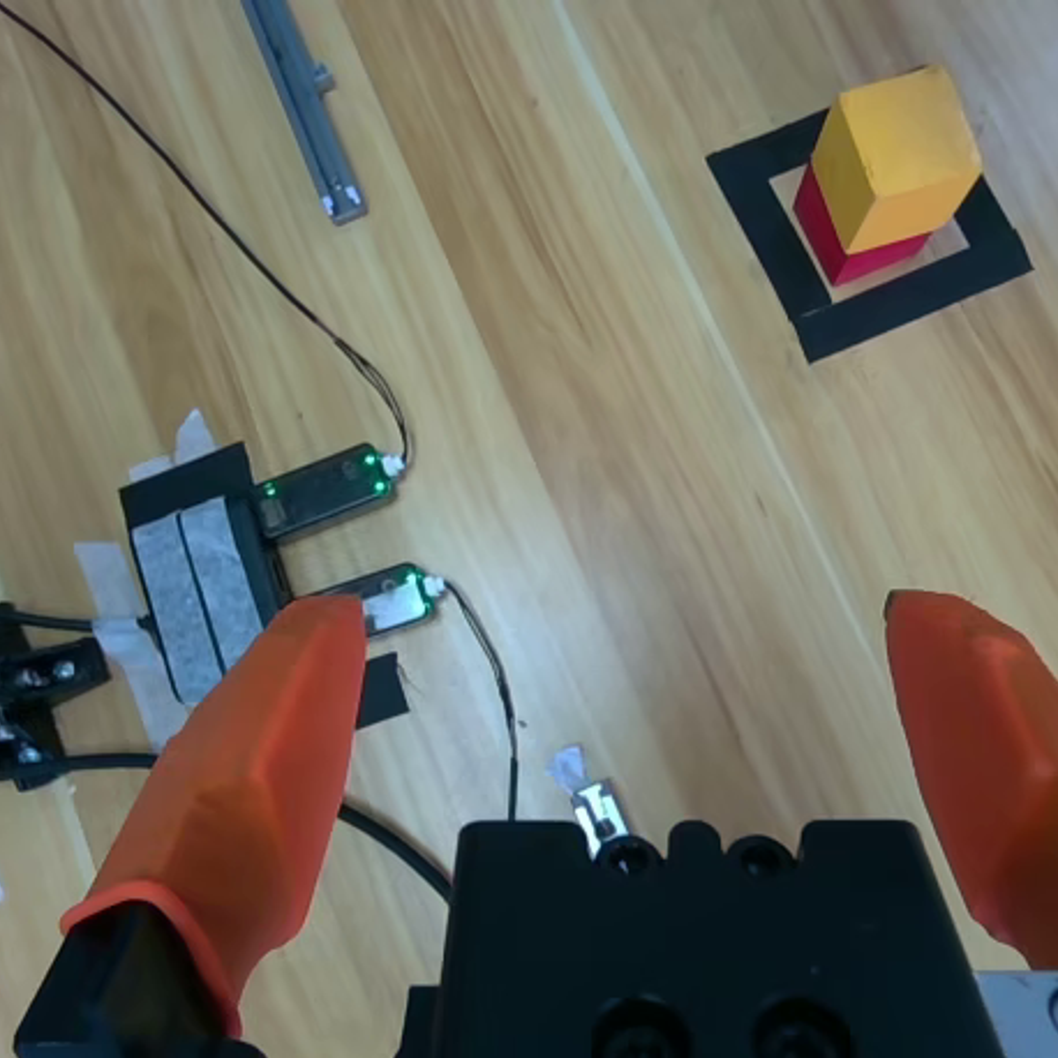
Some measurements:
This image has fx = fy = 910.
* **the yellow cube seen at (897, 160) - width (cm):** 5
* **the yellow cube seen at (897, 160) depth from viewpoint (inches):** 12
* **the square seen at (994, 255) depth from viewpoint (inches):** 15
